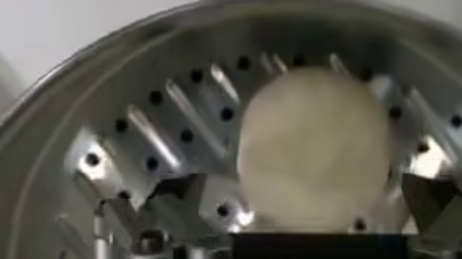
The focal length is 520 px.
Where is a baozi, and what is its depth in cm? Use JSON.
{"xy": [318, 140], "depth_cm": 22.4}
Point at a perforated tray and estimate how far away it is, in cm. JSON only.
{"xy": [132, 140], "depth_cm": 26.1}
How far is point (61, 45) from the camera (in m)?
0.40
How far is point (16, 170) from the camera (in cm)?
24.2
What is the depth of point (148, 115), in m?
0.26
